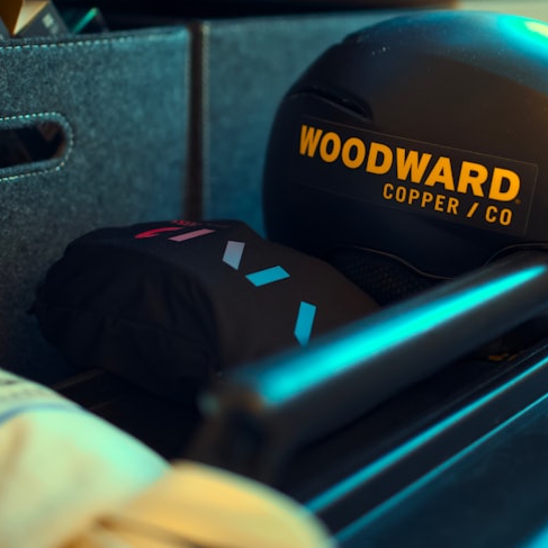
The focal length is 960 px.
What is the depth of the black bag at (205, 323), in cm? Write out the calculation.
Opposite edges: (34, 314), (376, 305)
Real span ≈ 19.4 cm
Span in the image = sqrt((376 - 34)^2 + (314 - 305)^2) = 342 px
Depth = focal length * real span / span in the image = 960 * 19.4 / 342 = 54.5 cm
